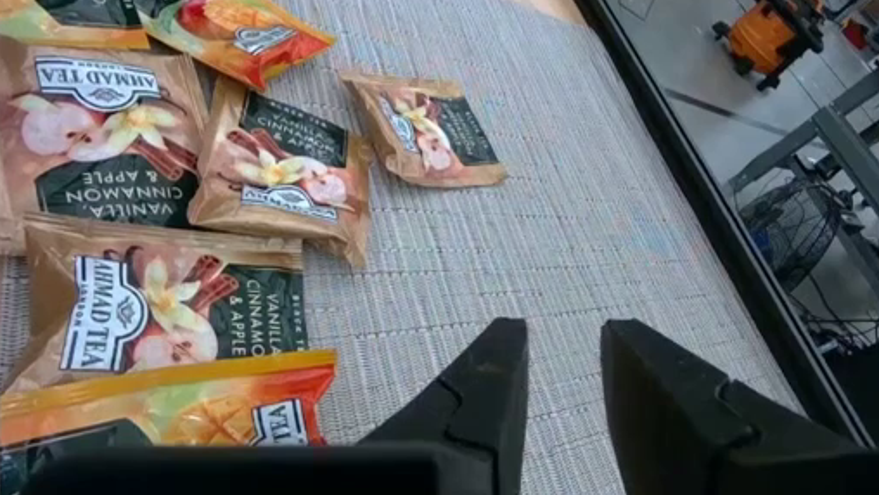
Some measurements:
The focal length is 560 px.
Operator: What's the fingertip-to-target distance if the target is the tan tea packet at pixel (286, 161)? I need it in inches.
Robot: 5.9 in from the fingertips.
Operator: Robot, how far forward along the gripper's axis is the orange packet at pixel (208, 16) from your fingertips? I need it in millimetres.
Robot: 150 mm or so.
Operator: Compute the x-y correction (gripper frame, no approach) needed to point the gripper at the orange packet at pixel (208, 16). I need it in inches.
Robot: It's 5.3 in left and 2.3 in up in the gripper's frame.
